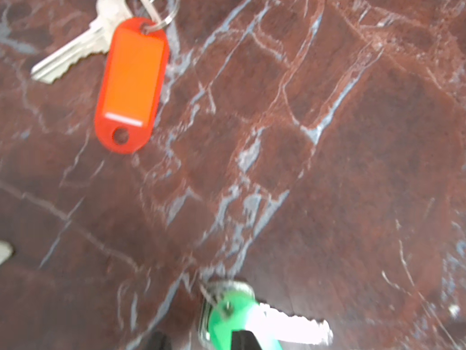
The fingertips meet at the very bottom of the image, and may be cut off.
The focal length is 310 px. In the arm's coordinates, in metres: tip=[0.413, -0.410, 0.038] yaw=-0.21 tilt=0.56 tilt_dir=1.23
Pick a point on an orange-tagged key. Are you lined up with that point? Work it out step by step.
Orange-tagged key: pixel (133, 86)
Where the gripper would land: (195, 318)
Error right in the image ≈ -0.025 m
Error up in the image ≈ 0.083 m
Image right, in the arm's axes = (cos(yaw), sin(yaw)) = (cos(-0.21), sin(-0.21)) = (0.978, -0.208)
Image up, in the arm's axes = (-sin(yaw), cos(yaw)) = (0.208, 0.978)
Move = error right * image right + error up * image up = -0.025 * (0.978, -0.208) + 0.083 * (0.208, 0.978) = (-0.007, 0.086) m
Target = tip + move = (0.413, -0.410) + (-0.007, 0.086) = (0.406, -0.324) m
Length of the move = sqrt((-0.007)^2 + 0.086^2) = 0.086 m
Lined up (within 0.02 m)? 0.086 >= 0.02, so no
